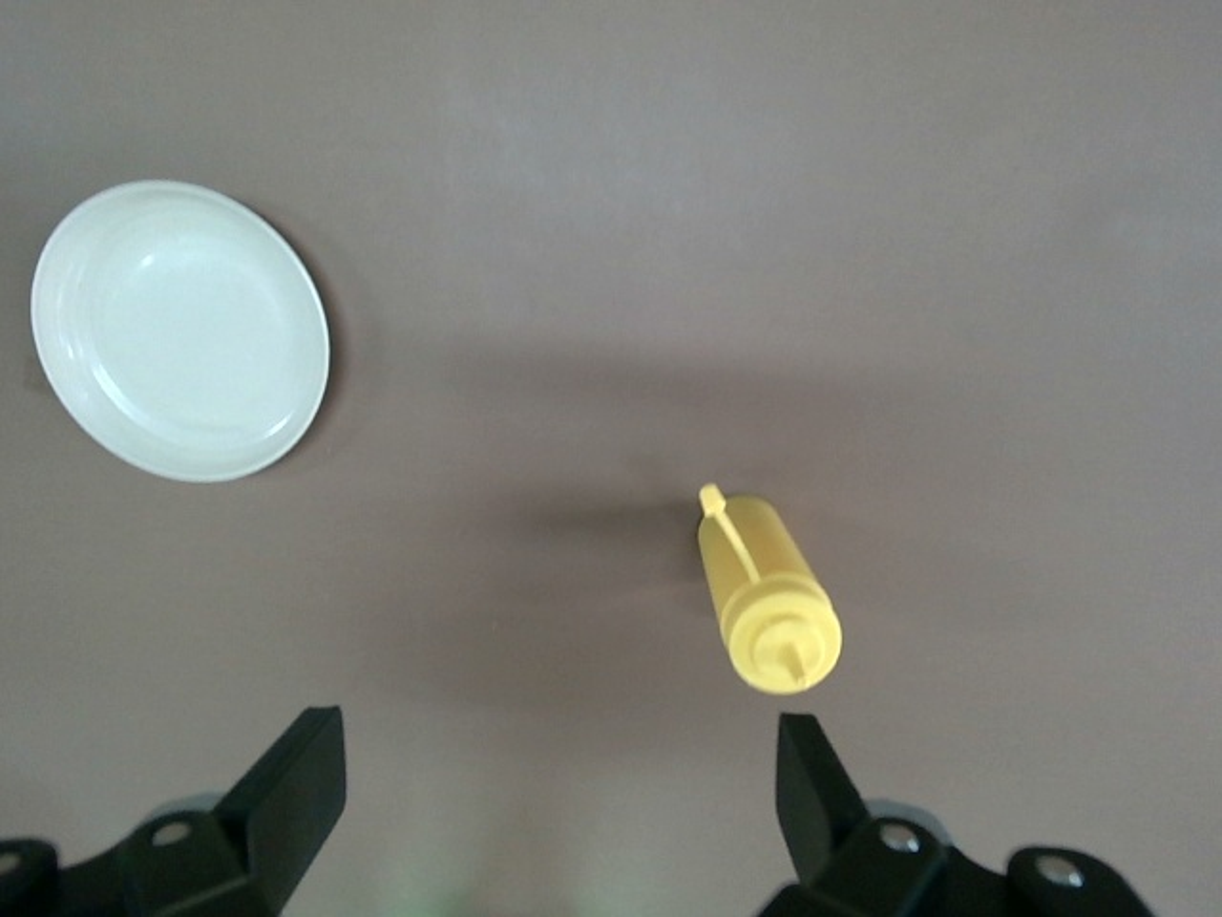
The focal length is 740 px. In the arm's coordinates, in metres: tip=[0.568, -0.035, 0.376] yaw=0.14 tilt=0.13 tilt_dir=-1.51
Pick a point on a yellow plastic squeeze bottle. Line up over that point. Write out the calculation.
Yellow plastic squeeze bottle: pixel (778, 621)
Spot straight below the gripper: (600, 414)
Offset right in the image ≈ 0.095 m
Offset up in the image ≈ -0.082 m
Image right, in the arm's axes = (cos(yaw), sin(yaw)) = (cos(0.14), sin(0.14)) = (0.990, 0.140)
Image up, in the arm's axes = (-sin(yaw), cos(yaw)) = (-0.140, 0.990)
Move = offset right × image right + offset up × image up = 0.095 × (0.990, 0.140) + (-0.082) × (-0.140, 0.990) = (0.106, -0.068) m
Target = tip + move = (0.568, -0.035) + (0.106, -0.068) = (0.674, -0.103) m
Length of the move = √(0.106² + (-0.068)²) = 0.126 m
Lined up before the move (within 0.02 m)? 0.126 ≥ 0.02, so no
